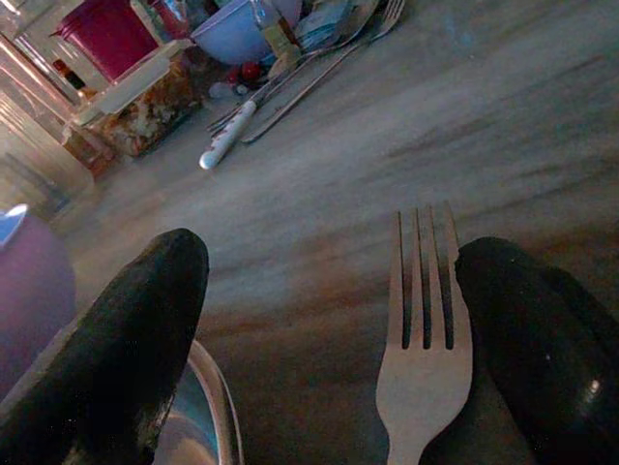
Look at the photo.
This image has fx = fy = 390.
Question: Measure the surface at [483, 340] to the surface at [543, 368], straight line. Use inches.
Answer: around 0.9 in

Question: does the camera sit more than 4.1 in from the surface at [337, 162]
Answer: yep

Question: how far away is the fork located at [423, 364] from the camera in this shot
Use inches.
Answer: around 3.7 in

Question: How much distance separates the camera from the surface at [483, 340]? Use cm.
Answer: around 8.8 cm

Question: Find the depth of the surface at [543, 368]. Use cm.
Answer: around 6.5 cm

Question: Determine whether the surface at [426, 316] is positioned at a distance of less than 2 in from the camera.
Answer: nope

